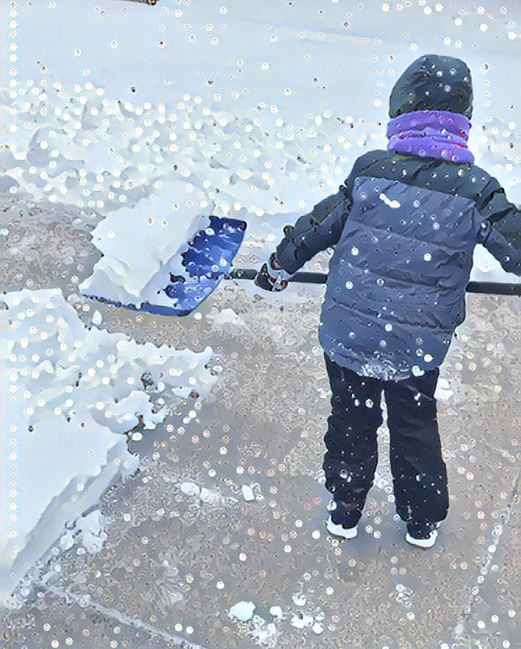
**Question:** To pick up the black snow pants, how wide is it across in m? Number only.
**Answer:** 0.30

**Question:** How far is the blue shovel blade near (197, 268) from me, looking through this camera in m? Number only.
**Answer:** 2.64

**Question:** Need depth of the black snow pants from the camera. Answer in m. Number only.
**Answer:** 2.45

